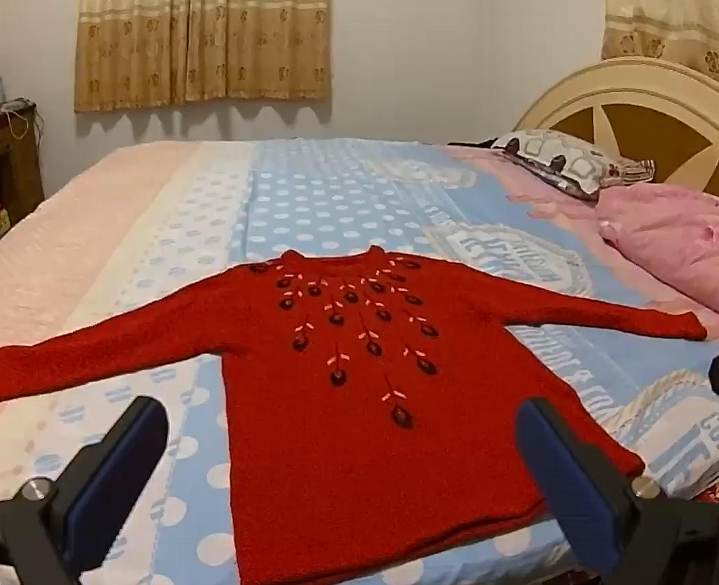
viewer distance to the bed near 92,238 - 68.7 cm
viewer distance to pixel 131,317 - 49.8 cm
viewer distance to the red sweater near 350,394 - 41.2 cm
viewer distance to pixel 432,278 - 65.0 cm
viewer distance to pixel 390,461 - 33.3 cm
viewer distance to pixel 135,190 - 92.9 cm
